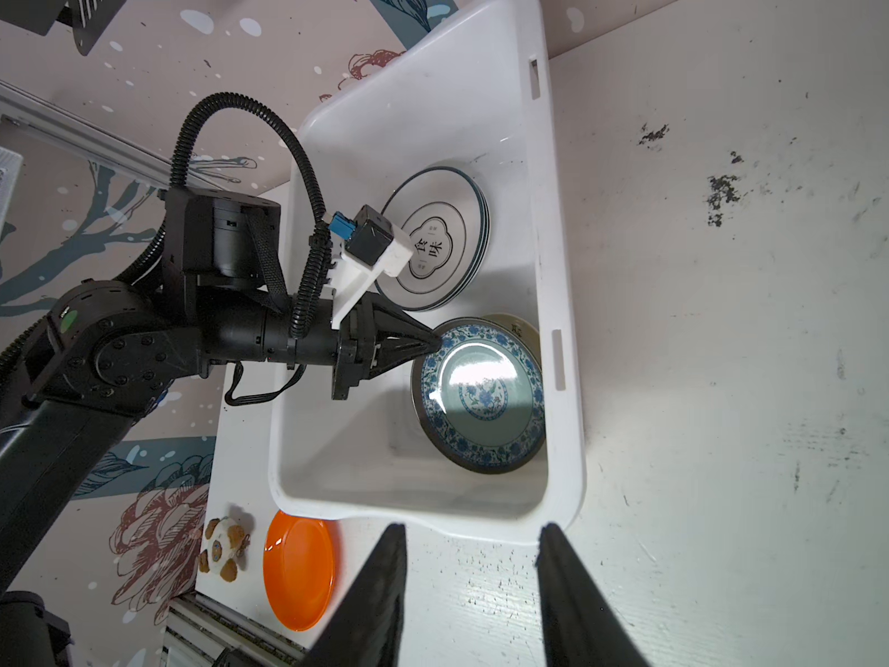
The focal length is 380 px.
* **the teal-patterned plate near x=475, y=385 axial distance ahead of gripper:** 9.9 inches.
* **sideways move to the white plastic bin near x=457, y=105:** Left by 0.5 inches.
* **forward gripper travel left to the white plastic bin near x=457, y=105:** 16.8 inches.
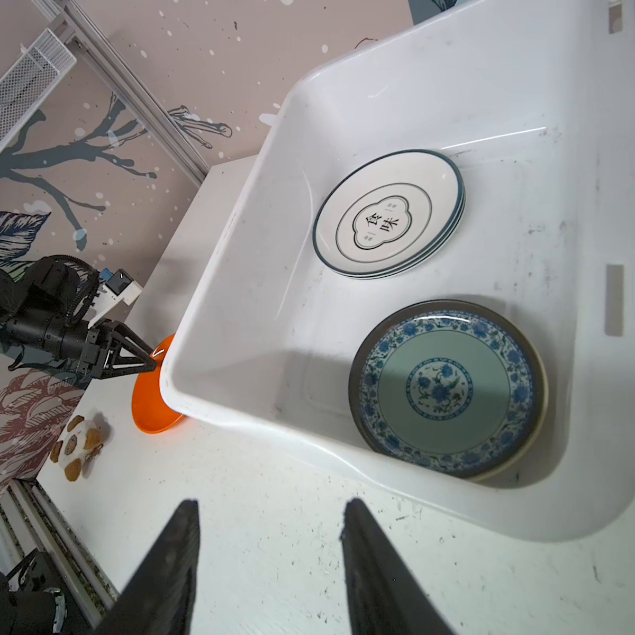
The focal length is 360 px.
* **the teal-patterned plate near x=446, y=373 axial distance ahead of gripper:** 7.8 inches.
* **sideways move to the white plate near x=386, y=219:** Right by 5.8 inches.
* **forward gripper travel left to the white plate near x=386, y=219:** 14.9 inches.
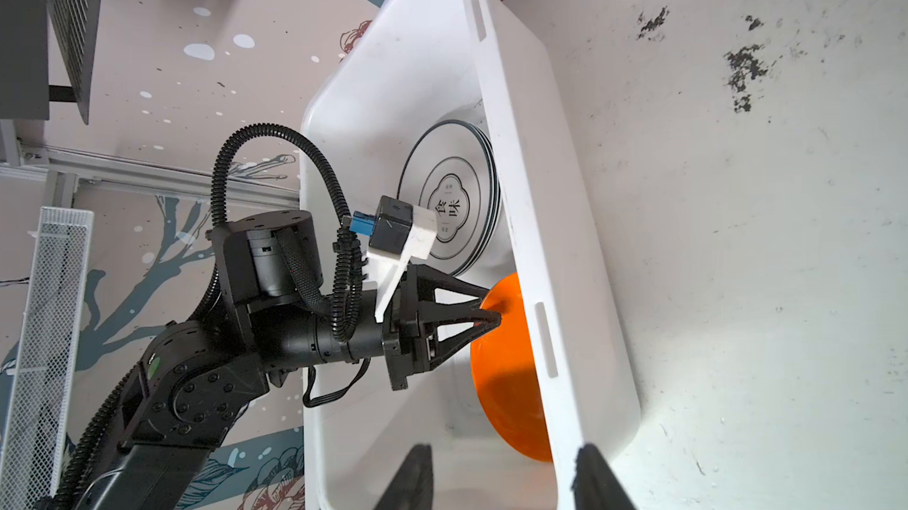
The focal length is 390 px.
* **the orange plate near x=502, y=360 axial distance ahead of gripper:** 9.0 inches.
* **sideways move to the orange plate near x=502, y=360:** Right by 0.1 inches.
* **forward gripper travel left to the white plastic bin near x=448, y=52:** 15.6 inches.
